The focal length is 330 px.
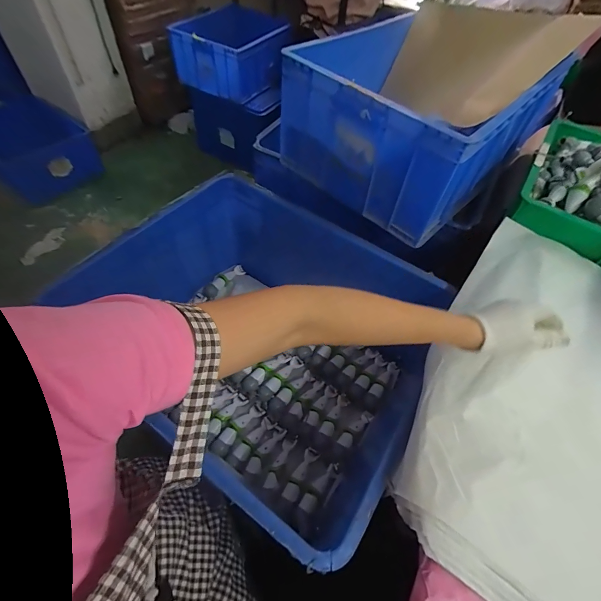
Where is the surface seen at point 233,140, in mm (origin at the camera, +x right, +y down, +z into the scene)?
(-368, -875, 1821)

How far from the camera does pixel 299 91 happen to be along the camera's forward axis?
0.679 m

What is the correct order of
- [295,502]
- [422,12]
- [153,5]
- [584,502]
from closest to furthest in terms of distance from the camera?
1. [584,502]
2. [295,502]
3. [422,12]
4. [153,5]

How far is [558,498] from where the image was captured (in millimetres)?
356

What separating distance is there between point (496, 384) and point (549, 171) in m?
0.530

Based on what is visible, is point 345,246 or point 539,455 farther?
point 345,246

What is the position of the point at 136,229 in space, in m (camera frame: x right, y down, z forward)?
(-0.307, -0.132, 0.624)

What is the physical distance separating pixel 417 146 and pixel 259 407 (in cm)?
61.0

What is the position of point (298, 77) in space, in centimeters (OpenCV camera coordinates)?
(-0.5, -43.3, 64.8)

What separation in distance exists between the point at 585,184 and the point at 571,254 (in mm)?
135

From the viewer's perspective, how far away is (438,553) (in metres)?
0.332

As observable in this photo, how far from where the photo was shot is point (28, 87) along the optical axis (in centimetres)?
160.7

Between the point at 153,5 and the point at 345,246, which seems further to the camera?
the point at 153,5

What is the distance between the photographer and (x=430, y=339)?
39.3cm

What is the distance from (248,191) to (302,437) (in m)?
0.559

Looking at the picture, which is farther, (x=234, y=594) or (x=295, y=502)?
(x=295, y=502)

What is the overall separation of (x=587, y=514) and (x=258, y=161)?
0.933 metres

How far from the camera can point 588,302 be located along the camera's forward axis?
0.540 m

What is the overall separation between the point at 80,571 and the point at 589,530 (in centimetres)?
45.1

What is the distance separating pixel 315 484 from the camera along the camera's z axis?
0.666 metres

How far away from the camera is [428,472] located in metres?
0.379

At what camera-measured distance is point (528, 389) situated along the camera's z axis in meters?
0.442

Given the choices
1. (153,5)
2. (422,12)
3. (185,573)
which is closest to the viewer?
(185,573)
